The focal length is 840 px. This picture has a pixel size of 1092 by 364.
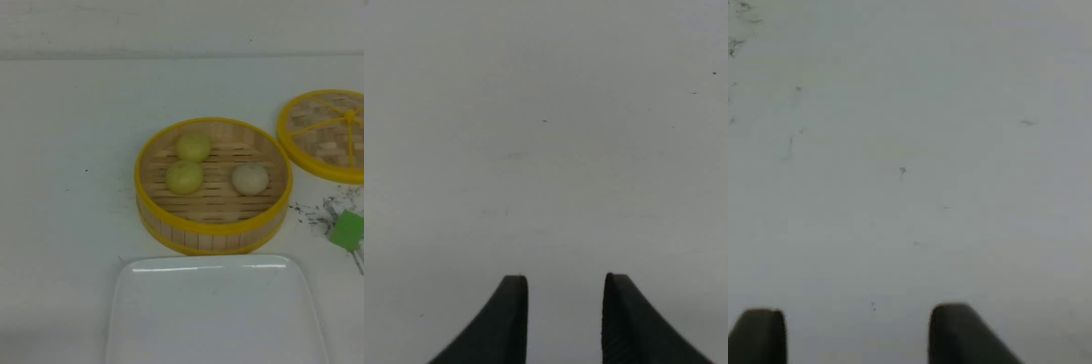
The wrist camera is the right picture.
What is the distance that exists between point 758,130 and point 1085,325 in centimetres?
13.4

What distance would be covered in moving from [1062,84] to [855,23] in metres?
0.090

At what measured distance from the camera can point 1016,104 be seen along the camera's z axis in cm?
31.7

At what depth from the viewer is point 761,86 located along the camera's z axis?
32.3 centimetres

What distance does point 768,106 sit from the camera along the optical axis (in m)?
0.315

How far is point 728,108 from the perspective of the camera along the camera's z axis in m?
0.314

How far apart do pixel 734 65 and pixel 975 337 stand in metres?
0.249

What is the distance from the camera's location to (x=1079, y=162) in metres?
0.296

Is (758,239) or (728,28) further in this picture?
(728,28)

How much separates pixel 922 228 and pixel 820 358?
0.188 feet

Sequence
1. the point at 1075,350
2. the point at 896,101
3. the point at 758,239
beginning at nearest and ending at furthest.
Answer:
the point at 1075,350 → the point at 758,239 → the point at 896,101

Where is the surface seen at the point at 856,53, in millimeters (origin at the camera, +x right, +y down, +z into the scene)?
(-21, -52, 338)

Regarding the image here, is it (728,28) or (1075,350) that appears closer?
(1075,350)

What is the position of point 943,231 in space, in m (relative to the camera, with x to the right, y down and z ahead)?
(0.010, 0.016, 0.273)

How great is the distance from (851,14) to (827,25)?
13mm

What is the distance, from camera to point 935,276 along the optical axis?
0.260 m

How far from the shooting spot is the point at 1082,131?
0.307 meters

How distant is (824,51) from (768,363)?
0.832ft

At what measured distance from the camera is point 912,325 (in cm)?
24.8

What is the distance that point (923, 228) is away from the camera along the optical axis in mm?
273

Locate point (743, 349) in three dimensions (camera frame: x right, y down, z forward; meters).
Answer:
(-0.020, 0.020, 0.100)

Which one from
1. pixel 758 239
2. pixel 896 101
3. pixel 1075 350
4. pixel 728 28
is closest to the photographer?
pixel 1075 350
